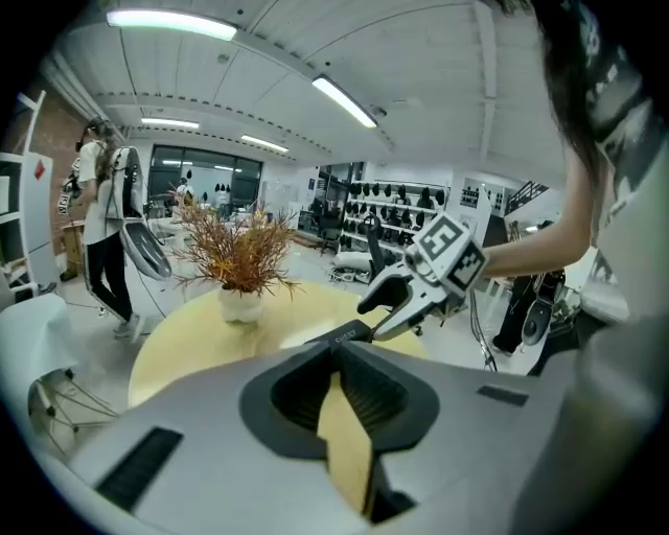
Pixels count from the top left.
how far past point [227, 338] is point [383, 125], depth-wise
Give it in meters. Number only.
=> 2.02
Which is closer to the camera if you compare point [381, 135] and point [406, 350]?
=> point [406, 350]
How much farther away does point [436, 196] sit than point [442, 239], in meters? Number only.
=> 2.04
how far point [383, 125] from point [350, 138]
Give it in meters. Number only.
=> 0.93
